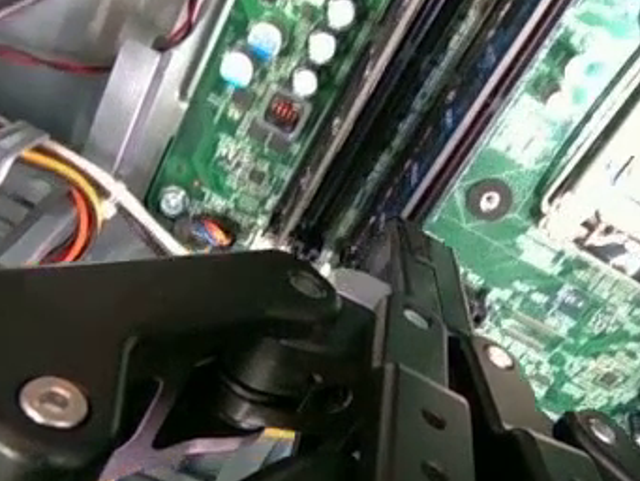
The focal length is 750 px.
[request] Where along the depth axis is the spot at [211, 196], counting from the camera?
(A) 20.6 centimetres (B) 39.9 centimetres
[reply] A
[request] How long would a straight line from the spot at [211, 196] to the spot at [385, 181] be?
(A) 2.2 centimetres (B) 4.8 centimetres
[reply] B
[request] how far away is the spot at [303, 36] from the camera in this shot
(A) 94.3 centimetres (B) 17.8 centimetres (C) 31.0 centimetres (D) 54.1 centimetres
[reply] B
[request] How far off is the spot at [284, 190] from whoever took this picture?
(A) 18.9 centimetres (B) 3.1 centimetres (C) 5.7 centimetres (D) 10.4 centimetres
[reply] A
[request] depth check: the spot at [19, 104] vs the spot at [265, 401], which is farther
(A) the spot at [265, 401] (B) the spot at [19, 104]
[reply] B
